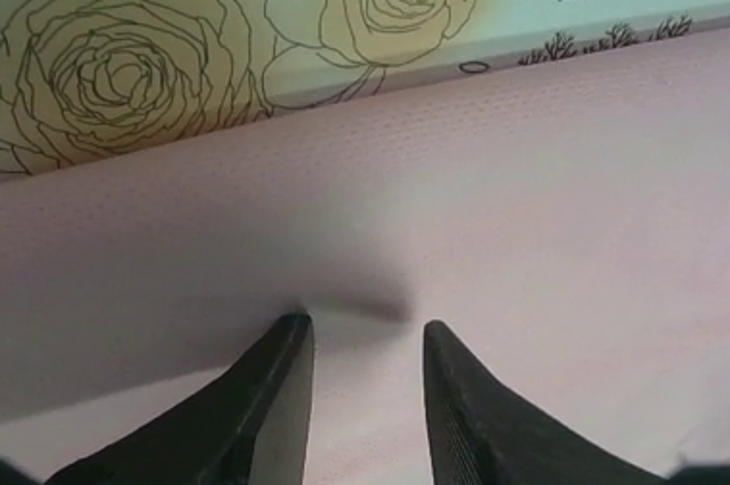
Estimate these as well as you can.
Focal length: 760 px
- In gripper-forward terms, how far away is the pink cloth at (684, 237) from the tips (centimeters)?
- 3.6 centimeters
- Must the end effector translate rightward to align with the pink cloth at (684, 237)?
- yep
